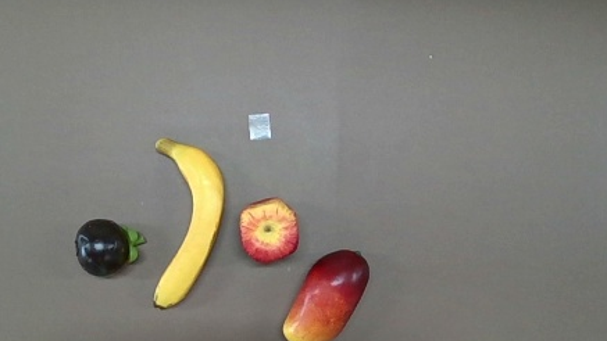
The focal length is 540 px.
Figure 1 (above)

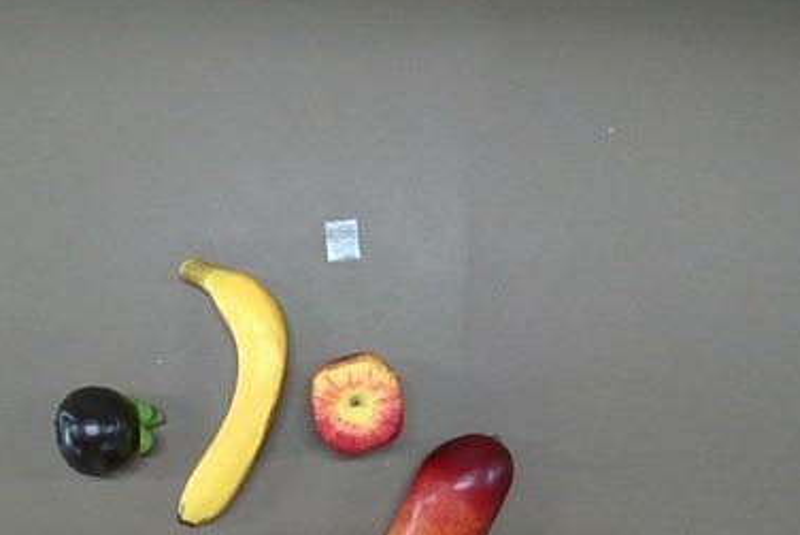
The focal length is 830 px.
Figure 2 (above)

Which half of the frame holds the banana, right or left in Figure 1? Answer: Left
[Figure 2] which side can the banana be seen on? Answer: Left
